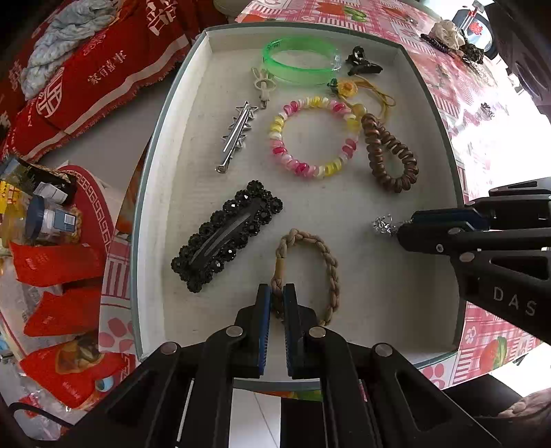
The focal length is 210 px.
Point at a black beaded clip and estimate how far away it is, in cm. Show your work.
Position in the image: (241, 216)
Endpoints: (180, 278), (268, 191)
Apparent size = √((268 - 180)² + (278 - 191)²) = 124 px
True size ≈ 7.9 cm
Depth = focal length · true size / apparent size = 210 · 7.9 / 124 = 13.4 cm
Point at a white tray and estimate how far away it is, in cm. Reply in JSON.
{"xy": [398, 297], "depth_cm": 12.6}
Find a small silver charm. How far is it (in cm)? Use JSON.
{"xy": [234, 139], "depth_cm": 13.3}
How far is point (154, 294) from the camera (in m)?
0.117
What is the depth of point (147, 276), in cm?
11.1
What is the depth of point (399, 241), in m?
0.127
